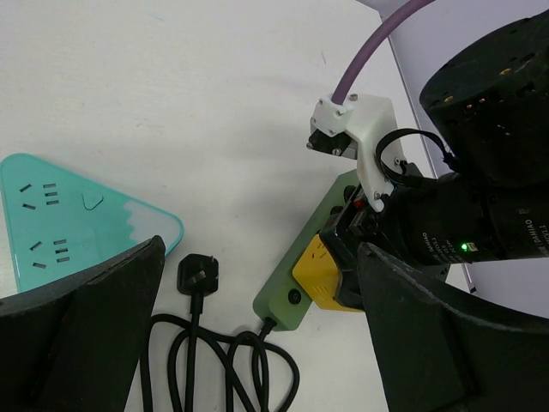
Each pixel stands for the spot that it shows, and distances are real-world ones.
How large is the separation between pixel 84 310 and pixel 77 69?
11.70 inches

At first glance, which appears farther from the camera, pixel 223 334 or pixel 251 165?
pixel 251 165

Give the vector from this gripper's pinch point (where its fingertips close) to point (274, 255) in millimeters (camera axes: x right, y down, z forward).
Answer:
(7, 36, 234)

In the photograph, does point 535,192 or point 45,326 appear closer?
point 45,326

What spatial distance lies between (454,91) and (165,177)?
0.263 meters

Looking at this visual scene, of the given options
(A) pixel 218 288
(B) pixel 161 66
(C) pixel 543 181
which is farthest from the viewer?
(B) pixel 161 66

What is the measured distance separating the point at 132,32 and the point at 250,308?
315 mm

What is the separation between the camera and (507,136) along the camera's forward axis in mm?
138

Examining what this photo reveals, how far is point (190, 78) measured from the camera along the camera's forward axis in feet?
1.241

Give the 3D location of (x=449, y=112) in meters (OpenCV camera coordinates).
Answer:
(0.075, -0.041, 0.142)

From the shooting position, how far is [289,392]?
0.348m

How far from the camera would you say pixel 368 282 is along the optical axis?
131 millimetres

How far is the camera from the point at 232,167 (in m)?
0.381

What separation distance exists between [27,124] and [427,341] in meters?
0.319

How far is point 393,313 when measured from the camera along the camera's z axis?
10.4 centimetres

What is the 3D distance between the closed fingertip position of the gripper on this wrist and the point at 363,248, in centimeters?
4.4

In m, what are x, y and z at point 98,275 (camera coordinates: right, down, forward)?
(-0.052, 0.020, 0.099)

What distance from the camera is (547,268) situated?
60.8 centimetres

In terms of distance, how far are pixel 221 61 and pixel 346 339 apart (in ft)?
1.237

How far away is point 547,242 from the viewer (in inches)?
6.57

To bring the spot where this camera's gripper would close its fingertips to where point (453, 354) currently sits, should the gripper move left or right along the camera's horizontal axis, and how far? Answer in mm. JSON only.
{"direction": "right", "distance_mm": 44}

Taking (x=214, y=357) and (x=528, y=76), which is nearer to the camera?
(x=528, y=76)

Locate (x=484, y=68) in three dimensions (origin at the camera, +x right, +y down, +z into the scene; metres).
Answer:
(0.086, -0.057, 0.135)

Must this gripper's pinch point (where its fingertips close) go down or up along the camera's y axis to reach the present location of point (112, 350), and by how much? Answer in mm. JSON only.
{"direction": "down", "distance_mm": 26}

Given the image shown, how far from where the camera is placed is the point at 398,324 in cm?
10.0

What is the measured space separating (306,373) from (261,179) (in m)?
0.224

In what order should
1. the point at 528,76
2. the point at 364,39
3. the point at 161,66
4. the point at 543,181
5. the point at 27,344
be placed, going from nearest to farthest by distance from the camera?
the point at 27,344 < the point at 528,76 < the point at 543,181 < the point at 161,66 < the point at 364,39
